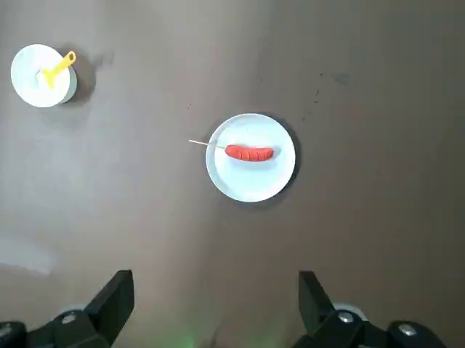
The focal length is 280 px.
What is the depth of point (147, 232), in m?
0.63
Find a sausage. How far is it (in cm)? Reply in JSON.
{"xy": [236, 151], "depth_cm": 56.8}
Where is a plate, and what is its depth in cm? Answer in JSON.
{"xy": [245, 181], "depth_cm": 60.4}
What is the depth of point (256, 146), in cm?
59.0
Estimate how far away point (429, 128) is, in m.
0.57
